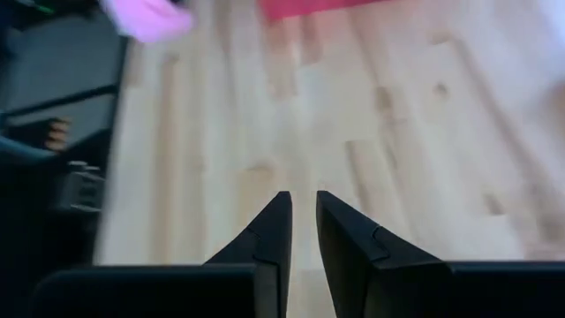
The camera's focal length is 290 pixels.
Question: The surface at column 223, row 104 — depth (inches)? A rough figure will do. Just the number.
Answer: 16

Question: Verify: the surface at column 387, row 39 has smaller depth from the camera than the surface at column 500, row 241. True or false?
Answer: false

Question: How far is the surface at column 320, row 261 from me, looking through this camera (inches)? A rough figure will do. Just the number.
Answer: 12

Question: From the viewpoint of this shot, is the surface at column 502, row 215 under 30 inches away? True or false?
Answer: true

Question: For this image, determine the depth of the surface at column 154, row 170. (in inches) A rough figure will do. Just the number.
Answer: 15

